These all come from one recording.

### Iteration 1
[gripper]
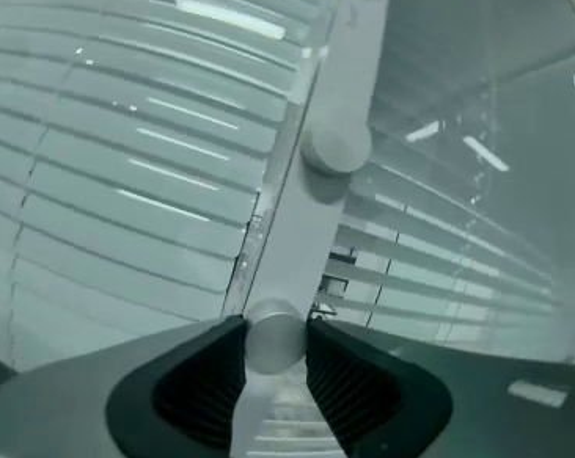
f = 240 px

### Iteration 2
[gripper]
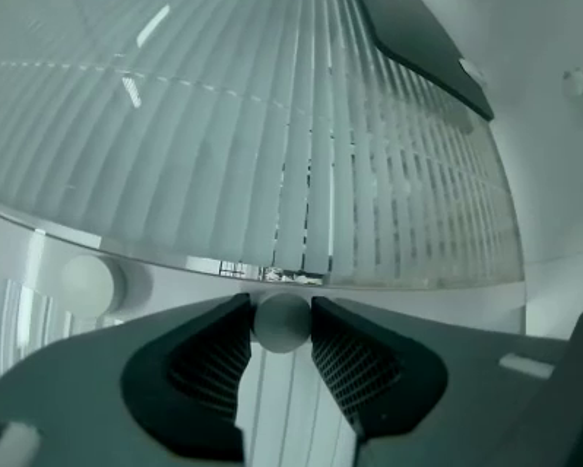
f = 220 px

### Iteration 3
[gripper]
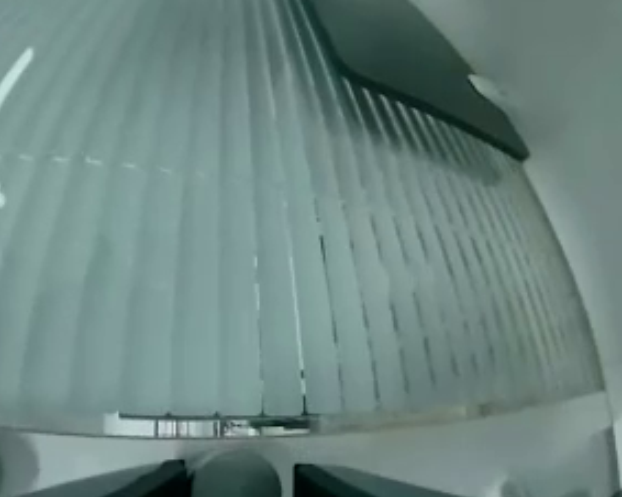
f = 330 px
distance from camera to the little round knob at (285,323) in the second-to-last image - 0.113 meters.
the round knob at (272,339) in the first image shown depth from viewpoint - 0.106 meters.
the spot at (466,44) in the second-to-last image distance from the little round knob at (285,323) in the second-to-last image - 0.558 meters.
